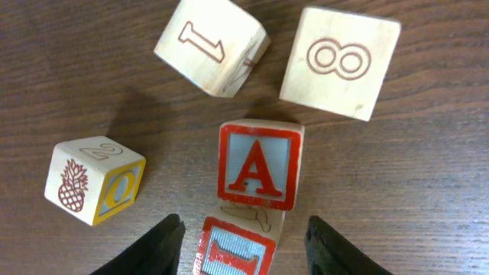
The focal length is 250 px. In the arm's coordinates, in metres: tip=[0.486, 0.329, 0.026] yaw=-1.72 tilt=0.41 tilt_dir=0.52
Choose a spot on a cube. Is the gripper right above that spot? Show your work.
Cube: at (258, 165)
Going straight down, the gripper lands at: (241, 227)
Gap right in the image: about 0.006 m
Gap up in the image: about 0.024 m
Image right, in the arm's axes = (cos(yaw), sin(yaw)) = (cos(-1.72), sin(-1.72)) = (-0.149, -0.989)
Image up, in the arm's axes = (-sin(yaw), cos(yaw)) = (0.989, -0.149)
Move = gap right * image right + gap up * image up = 0.006 * (-0.149, -0.989) + 0.024 * (0.989, -0.149) = (0.023, -0.010) m
New position = tip + move = (0.486, 0.329) + (0.023, -0.010) = (0.509, 0.319) m
Length of the move = sqrt(0.023^2 + (-0.010)^2) = 0.025 m
Lined up (within 0.02 m)? 0.025 >= 0.02, so no
